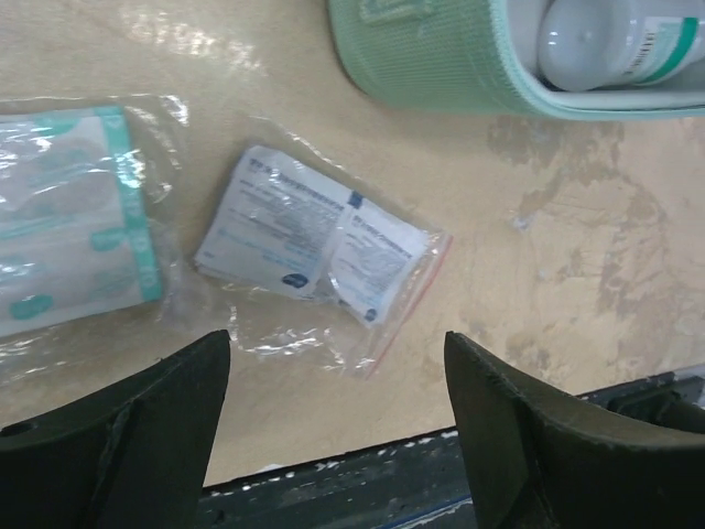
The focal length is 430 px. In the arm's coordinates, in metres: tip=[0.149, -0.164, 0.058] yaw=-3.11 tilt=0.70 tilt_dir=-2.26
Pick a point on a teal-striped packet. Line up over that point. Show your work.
Teal-striped packet: pixel (67, 230)
Where the gripper would land: (293, 298)
Offset right in the picture: about -0.074 m
Offset up in the picture: about 0.037 m
Picture right, in the arm's axes = (cos(yaw), sin(yaw)) = (cos(-3.11), sin(-3.11)) = (-1.000, -0.032)
Picture up, in the arm's axes = (-sin(yaw), cos(yaw)) = (0.032, -1.000)
Move = offset right * picture right + offset up * picture up = -0.074 * (-1.000, -0.032) + 0.037 * (0.032, -1.000) = (0.075, -0.035) m
New position = tip + move = (0.149, -0.164) + (0.075, -0.035) = (0.224, -0.199) m
Length of the move = sqrt(0.075^2 + (-0.035)^2) = 0.083 m
Lined up to begin with (within 0.02 m)? 0.083 >= 0.02, so no
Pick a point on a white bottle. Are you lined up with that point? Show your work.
White bottle: pixel (617, 44)
Where the gripper would land: (293, 298)
Offset right in the picture: about 0.133 m
Offset up in the picture: about 0.102 m
Picture right, in the arm's axes = (cos(yaw), sin(yaw)) = (cos(-3.11), sin(-3.11)) = (-1.000, -0.032)
Picture up, in the arm's axes = (-sin(yaw), cos(yaw)) = (0.032, -1.000)
Move = offset right * picture right + offset up * picture up = 0.133 * (-1.000, -0.032) + 0.102 * (0.032, -1.000) = (-0.130, -0.106) m
New position = tip + move = (0.149, -0.164) + (-0.130, -0.106) = (0.019, -0.270) m
Length of the move = sqrt((-0.130)^2 + (-0.106)^2) = 0.168 m
Lined up (within 0.02 m)? 0.168 >= 0.02, so no
